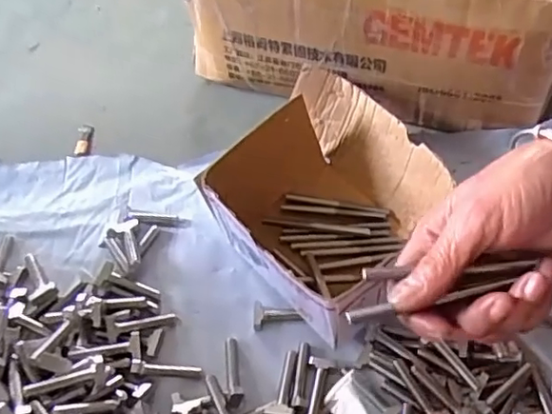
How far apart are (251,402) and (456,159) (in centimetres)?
28.6

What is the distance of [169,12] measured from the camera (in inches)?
27.93

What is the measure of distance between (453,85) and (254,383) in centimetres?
29.7

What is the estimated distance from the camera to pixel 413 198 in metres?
0.496

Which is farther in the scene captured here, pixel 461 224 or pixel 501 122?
pixel 501 122

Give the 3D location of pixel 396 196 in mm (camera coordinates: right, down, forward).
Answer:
(106, -9, 511)

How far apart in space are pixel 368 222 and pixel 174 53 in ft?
1.026

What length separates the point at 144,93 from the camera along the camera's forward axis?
0.635 meters

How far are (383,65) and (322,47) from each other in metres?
0.056

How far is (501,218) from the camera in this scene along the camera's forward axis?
0.265 metres

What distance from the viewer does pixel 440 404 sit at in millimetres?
421

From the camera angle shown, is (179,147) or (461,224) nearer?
(461,224)

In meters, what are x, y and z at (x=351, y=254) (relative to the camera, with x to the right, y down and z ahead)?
(0.064, 0.040, 0.493)

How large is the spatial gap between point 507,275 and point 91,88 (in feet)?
1.647

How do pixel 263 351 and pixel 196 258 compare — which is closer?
pixel 263 351

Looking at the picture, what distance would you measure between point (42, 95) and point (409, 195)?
1.335 feet

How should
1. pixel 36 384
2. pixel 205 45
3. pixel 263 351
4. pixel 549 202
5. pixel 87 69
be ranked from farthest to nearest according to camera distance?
pixel 87 69, pixel 205 45, pixel 263 351, pixel 36 384, pixel 549 202

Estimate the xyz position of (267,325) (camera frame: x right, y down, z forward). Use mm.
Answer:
(-6, 96, 478)

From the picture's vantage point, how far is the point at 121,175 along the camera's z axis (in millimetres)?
577

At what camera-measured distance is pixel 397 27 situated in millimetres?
471

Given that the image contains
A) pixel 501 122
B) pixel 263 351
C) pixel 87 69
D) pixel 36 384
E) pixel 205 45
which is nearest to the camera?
pixel 36 384

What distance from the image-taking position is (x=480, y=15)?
436 millimetres

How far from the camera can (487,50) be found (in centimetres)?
45.7
